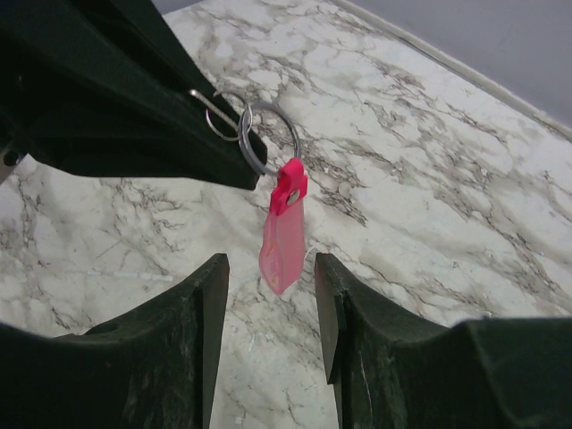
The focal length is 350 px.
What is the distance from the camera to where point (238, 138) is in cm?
12.8

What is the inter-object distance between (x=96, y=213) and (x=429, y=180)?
0.40m

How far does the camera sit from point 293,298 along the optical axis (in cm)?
35.3

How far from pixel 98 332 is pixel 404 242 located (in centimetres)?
35.9

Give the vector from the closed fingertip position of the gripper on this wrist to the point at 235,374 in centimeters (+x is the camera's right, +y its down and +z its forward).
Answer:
(-4.0, 12.3, 16.4)

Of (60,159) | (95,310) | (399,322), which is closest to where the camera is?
(399,322)

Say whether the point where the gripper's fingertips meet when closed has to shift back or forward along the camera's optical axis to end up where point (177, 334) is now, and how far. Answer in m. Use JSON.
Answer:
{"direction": "back", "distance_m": 0.076}

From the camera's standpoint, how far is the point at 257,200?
1.367 ft

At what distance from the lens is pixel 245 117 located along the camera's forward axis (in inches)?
5.14

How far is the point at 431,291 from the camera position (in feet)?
1.18

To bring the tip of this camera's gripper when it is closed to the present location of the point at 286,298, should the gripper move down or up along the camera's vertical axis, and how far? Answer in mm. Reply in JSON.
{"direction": "down", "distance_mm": 65}

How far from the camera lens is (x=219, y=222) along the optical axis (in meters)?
0.40

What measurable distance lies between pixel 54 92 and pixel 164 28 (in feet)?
0.14

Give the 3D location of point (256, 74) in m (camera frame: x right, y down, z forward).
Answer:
(-0.049, -0.221, 0.548)

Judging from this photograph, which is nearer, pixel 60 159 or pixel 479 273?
pixel 60 159

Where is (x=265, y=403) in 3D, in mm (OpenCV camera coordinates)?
(-19, 161, 301)

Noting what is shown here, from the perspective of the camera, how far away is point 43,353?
0.122ft

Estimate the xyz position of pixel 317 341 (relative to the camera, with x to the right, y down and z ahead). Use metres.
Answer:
(0.028, 0.118, 0.330)

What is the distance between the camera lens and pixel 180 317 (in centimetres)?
8.2

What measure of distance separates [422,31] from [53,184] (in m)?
0.63

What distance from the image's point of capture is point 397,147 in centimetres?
46.9

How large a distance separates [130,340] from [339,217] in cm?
35.6

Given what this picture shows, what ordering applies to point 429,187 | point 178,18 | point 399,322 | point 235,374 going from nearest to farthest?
1. point 399,322
2. point 235,374
3. point 429,187
4. point 178,18

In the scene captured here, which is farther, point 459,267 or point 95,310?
point 459,267

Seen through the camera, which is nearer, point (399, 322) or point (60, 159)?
point (399, 322)

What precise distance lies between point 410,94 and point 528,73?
18.0 cm

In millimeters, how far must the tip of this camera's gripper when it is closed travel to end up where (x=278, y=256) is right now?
13
